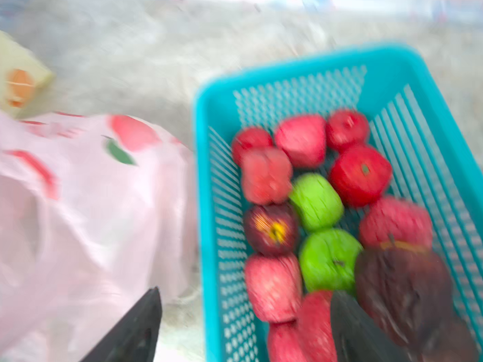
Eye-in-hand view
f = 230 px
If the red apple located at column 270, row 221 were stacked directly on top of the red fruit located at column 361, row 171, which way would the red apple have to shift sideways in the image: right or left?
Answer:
right
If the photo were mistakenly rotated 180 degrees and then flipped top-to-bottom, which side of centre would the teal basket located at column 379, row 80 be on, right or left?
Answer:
left
